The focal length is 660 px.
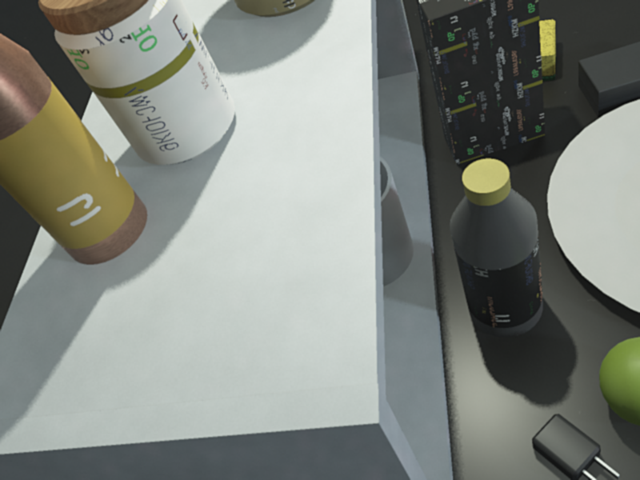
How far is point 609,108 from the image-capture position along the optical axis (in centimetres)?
64.3

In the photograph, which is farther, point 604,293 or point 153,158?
point 604,293

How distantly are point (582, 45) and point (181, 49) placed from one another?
1.740 ft

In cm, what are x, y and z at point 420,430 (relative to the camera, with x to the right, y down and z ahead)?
(7.5, 14.2, 49.4)

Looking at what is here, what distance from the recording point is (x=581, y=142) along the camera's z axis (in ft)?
2.023

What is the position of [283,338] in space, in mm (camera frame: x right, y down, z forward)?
(-16, 44, 295)

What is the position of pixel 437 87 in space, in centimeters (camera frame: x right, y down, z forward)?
(11.0, -14.3, 62.1)

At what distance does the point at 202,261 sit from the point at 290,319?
0.066 m

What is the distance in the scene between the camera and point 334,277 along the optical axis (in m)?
0.308

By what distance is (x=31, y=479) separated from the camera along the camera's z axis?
0.329 metres

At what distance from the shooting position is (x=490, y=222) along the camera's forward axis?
1.456 ft

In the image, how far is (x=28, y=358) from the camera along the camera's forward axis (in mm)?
333

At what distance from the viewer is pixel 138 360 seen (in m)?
0.312

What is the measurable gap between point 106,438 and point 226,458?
5.3 centimetres

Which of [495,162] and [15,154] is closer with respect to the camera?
[15,154]

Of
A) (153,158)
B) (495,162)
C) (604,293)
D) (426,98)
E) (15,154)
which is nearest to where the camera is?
(15,154)

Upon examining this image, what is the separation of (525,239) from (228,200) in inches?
8.32

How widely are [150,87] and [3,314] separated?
0.491 metres

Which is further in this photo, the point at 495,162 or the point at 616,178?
the point at 616,178

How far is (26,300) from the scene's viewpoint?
1.180 feet

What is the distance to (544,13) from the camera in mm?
771

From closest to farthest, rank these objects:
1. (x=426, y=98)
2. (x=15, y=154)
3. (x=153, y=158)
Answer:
(x=15, y=154) < (x=153, y=158) < (x=426, y=98)

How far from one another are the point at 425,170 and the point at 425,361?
21.4cm
